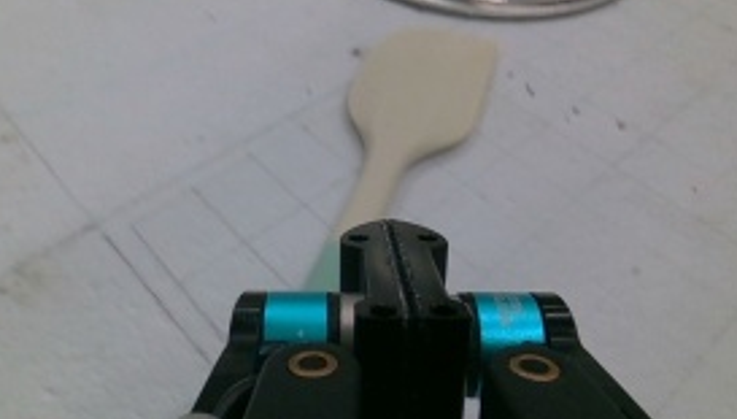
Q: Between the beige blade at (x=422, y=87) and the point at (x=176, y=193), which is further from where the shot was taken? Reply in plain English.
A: The beige blade at (x=422, y=87) is more distant.
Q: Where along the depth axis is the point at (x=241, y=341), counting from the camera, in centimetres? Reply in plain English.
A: About 7.9 centimeters from the camera.
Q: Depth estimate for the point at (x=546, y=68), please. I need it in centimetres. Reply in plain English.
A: It's roughly 20.9 centimeters from the lens.
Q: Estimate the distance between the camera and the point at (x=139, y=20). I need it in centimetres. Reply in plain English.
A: The point at (x=139, y=20) sits about 21.4 centimeters away.
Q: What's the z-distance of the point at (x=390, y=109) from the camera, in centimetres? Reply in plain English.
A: It's roughly 18.9 centimeters from the lens.
